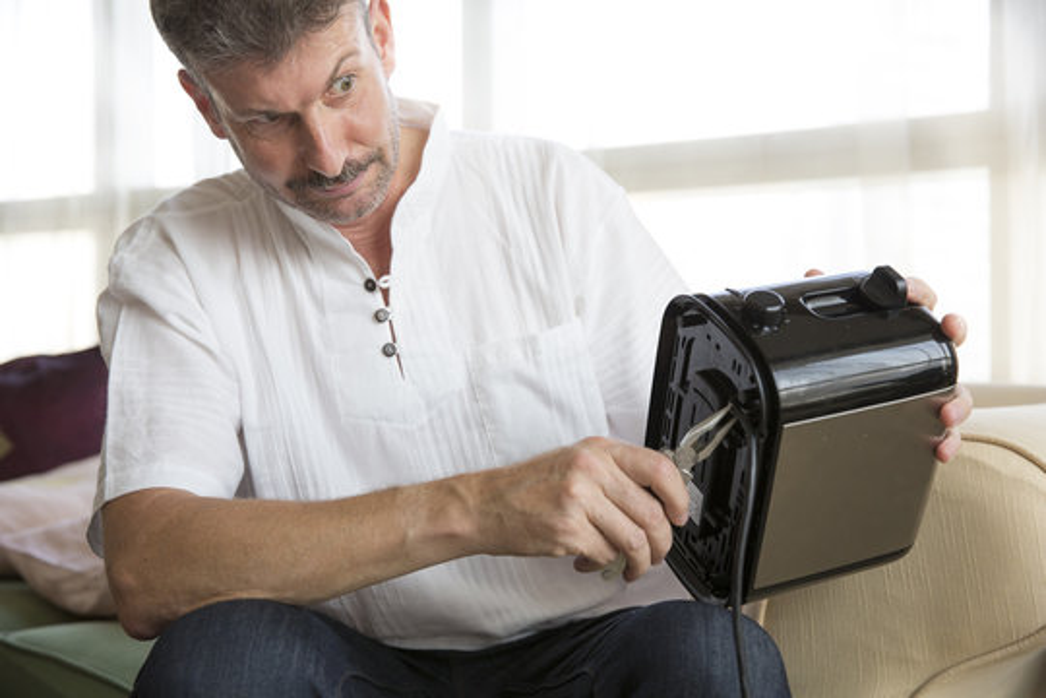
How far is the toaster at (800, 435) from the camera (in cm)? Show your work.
Endpoints: (802, 279), (800, 585)
Actual size: about 24.7 cm
Size in pixels = sqrt((802 - 800)^2 + (585 - 279)^2) = 306 px
Focal length: about 1010 px
Distance from the camera = focal length * actual size / size in pixels = 1010 * 24.7 / 306 = 81.5 cm
